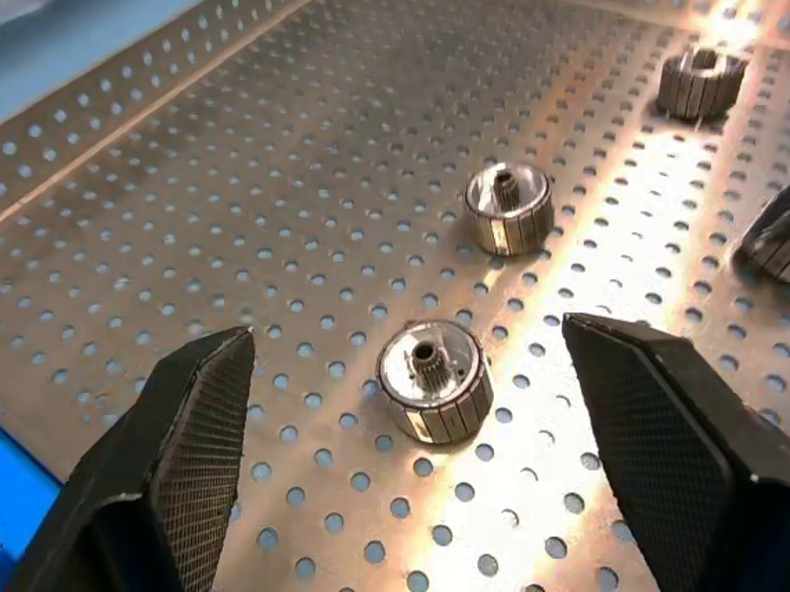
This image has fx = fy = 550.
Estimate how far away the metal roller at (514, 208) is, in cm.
22.9
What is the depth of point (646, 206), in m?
0.248
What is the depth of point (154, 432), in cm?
6.7
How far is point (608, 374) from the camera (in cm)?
8.7
